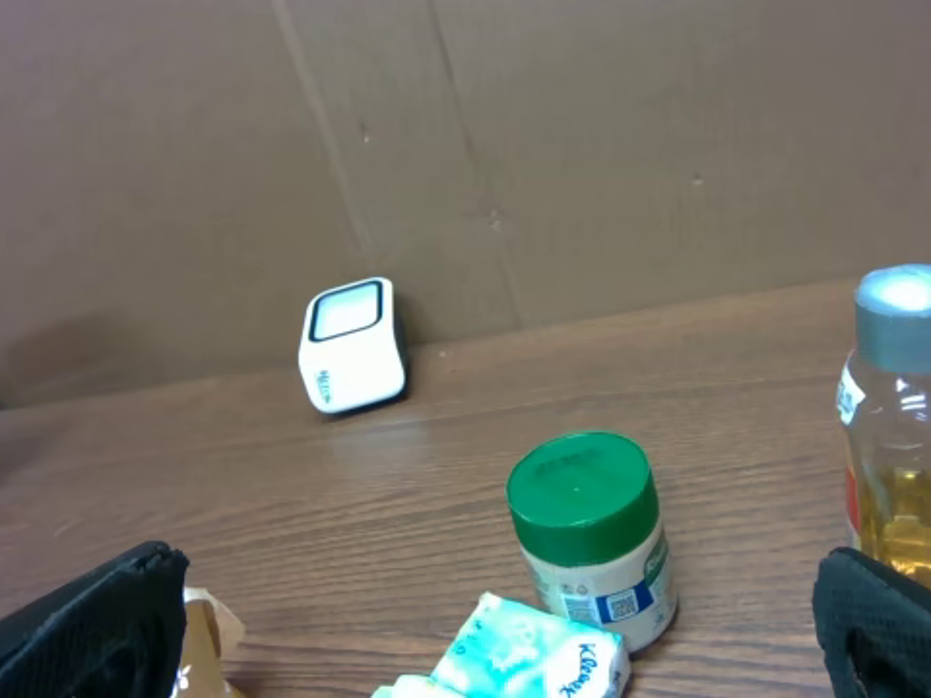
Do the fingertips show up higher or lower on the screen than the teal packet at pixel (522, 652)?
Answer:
The fingertips are higher in the image.
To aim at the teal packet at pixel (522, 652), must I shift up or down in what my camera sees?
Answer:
The gripper should go down.
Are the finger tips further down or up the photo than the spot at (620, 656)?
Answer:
The finger tips are further up in the photo.
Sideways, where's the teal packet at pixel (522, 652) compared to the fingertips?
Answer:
3 millimetres right.
